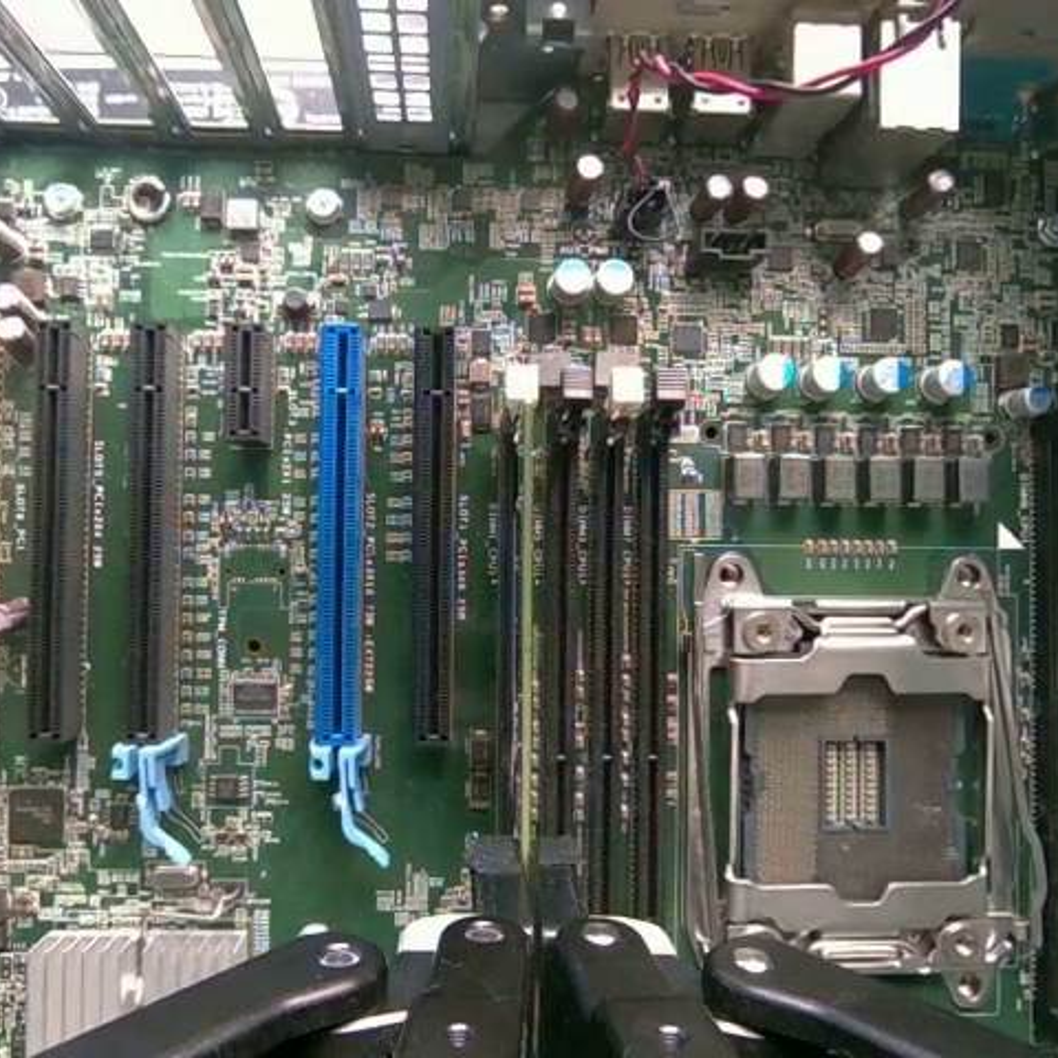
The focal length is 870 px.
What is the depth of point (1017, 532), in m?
0.20
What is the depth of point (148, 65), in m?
0.17
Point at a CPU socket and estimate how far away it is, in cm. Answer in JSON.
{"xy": [869, 761], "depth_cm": 19.6}
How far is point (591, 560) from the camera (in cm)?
19.5
